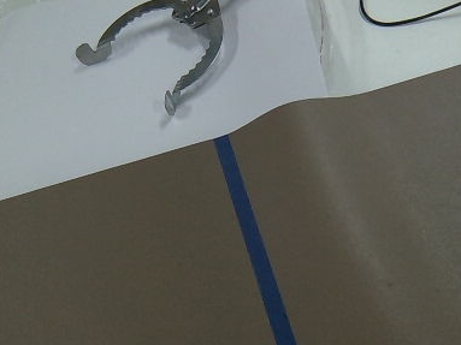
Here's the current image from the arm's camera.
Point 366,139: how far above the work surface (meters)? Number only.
0.000
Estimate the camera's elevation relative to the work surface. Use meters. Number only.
0.283
